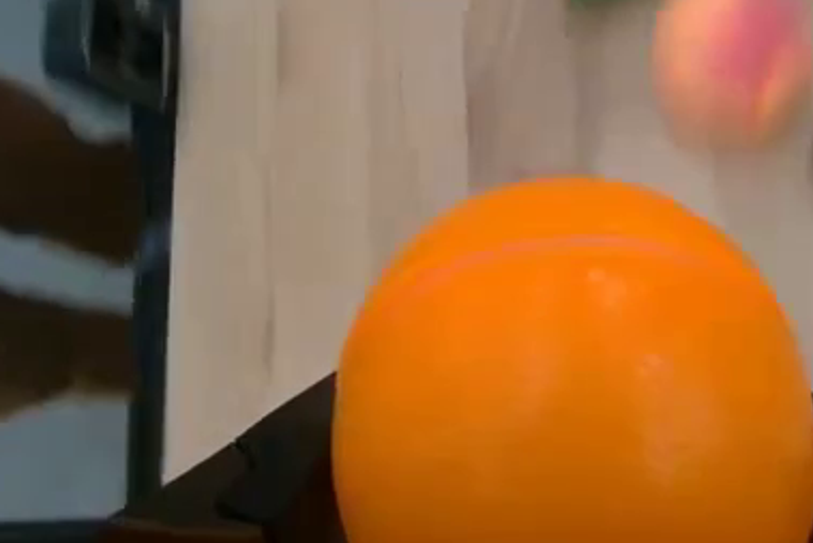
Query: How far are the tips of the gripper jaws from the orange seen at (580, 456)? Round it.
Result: 5 cm
